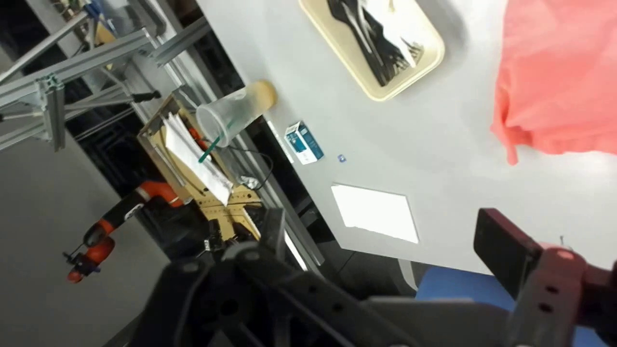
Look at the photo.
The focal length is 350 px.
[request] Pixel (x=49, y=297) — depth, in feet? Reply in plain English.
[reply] Depth: 7.5 ft.
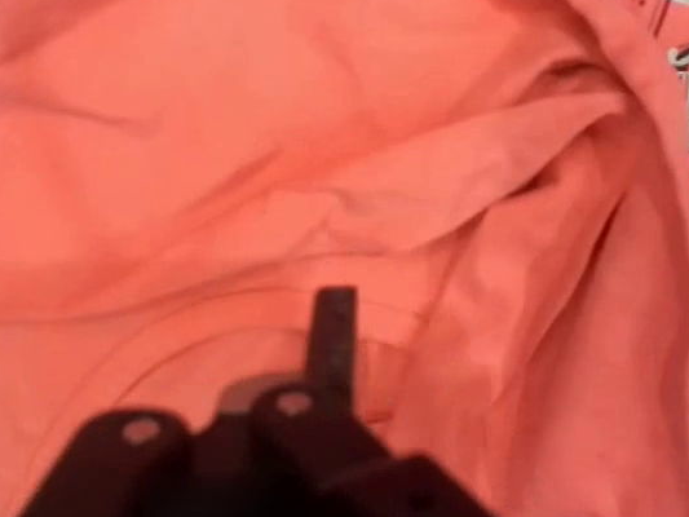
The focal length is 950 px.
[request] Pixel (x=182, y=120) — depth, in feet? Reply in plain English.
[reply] Depth: 0.9 ft.
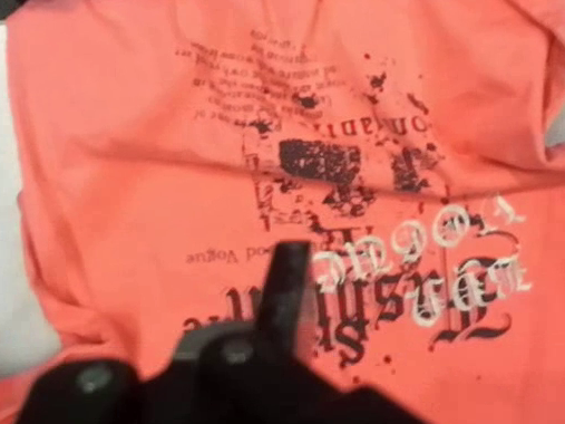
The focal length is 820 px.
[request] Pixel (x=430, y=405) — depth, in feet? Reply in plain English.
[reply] Depth: 1.7 ft.
